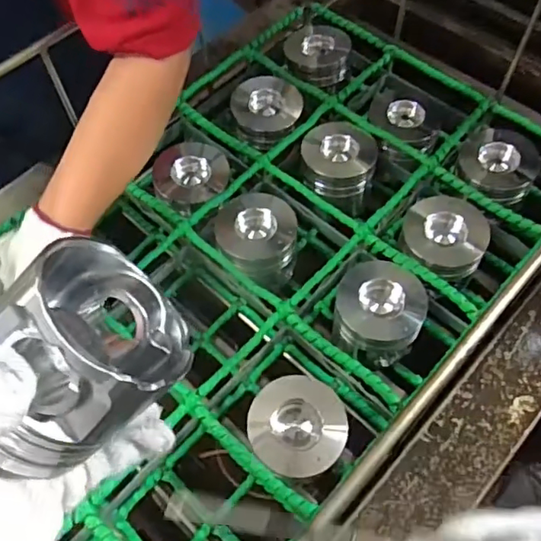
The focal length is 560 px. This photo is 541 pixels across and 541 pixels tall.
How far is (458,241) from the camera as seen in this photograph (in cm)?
63.0

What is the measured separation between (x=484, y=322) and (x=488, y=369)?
9.64 inches

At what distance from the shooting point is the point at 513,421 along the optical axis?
0.58 meters

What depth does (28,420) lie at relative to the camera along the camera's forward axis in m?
0.26

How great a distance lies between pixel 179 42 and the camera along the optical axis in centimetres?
51.7

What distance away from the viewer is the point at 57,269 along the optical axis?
1.007 ft

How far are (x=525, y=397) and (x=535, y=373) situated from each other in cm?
3.1

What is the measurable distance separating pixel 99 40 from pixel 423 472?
51.9 cm

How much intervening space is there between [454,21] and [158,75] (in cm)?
61.7

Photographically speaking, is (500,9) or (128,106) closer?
(128,106)

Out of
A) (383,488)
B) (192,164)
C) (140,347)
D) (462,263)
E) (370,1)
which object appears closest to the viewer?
(140,347)

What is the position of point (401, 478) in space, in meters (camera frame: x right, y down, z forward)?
(0.130, 0.207, 0.555)

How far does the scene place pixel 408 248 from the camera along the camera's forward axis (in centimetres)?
64.1

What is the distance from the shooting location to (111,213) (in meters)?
0.76

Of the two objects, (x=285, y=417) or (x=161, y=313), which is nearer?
(x=161, y=313)

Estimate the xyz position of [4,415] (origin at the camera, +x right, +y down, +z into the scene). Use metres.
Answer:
(-0.120, 0.065, 0.251)

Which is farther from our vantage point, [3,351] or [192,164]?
[192,164]

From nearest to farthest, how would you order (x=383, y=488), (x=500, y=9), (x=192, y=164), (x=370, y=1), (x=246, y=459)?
(x=246, y=459) → (x=383, y=488) → (x=192, y=164) → (x=500, y=9) → (x=370, y=1)

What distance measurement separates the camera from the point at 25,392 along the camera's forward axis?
25.5cm

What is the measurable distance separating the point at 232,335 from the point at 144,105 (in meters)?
0.31

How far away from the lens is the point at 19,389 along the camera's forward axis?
254 mm

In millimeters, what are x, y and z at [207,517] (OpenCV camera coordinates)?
(-65, 254, 571)

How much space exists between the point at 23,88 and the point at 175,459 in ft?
1.62
